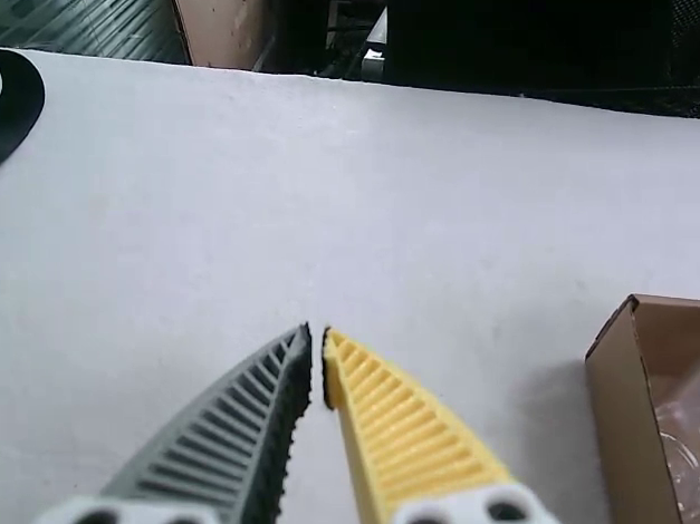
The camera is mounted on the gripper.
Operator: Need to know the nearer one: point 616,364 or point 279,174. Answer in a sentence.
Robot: Point 616,364 is closer to the camera.
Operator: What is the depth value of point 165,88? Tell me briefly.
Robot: Approximately 0.413 metres.
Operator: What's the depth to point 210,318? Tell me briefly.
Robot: 0.260 metres, roughly.
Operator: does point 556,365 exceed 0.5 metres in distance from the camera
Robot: no
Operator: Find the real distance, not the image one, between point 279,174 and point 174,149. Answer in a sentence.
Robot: It comes to 0.081 metres.
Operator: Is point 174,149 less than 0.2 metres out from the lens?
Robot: no
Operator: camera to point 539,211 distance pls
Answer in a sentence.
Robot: It's roughly 0.322 metres from the lens.
